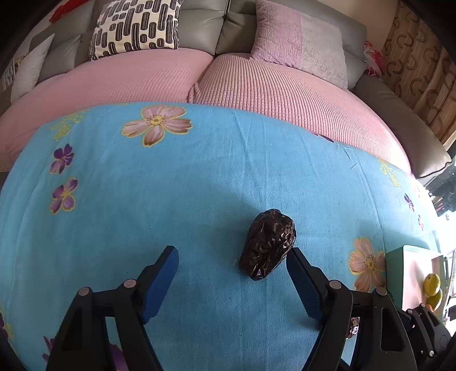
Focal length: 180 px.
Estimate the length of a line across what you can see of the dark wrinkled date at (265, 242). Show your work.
Physical span: about 5.2 cm
Edges: (244, 271), (286, 215)
Apparent span = sqrt((286 - 244)^2 + (271 - 215)^2) = 70 px
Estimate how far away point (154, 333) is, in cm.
9.0
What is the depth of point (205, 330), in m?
0.10
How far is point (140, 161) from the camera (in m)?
0.16
